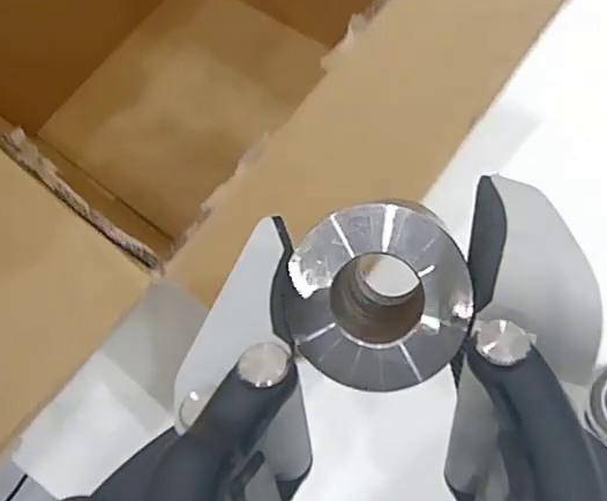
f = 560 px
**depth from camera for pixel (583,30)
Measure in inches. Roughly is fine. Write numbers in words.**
seventeen inches

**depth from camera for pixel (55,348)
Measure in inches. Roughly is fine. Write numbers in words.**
eleven inches

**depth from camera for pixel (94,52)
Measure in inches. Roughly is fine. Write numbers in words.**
twenty-one inches

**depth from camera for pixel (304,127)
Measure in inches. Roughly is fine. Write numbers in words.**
eleven inches

